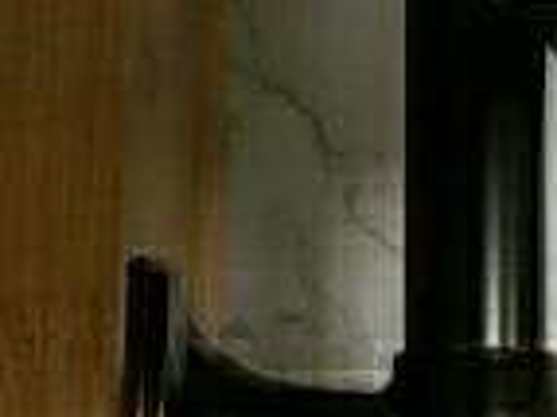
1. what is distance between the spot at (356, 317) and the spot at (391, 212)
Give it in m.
around 0.024m
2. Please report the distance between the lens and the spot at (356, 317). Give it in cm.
around 25.6cm
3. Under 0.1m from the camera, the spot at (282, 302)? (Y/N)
N
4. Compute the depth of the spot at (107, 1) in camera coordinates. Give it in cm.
around 14.0cm
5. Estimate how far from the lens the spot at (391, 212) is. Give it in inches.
around 10.2in
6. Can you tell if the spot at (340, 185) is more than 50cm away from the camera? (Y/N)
N
